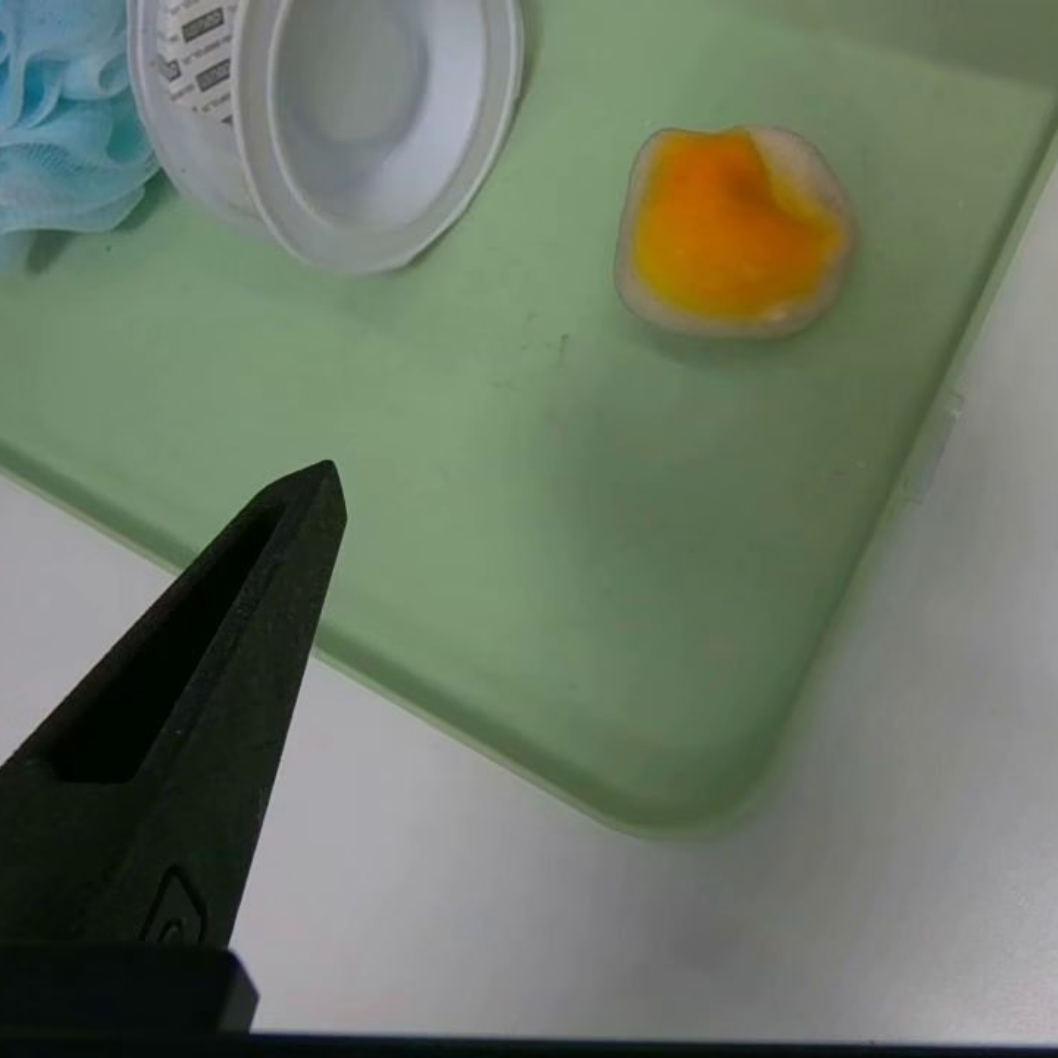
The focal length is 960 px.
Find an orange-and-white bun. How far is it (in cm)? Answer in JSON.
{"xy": [736, 244], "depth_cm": 23.2}
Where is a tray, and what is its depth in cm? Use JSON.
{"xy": [619, 479], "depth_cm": 27.2}
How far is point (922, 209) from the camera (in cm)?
26.0
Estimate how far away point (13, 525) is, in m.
0.335
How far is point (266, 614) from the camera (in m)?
0.095
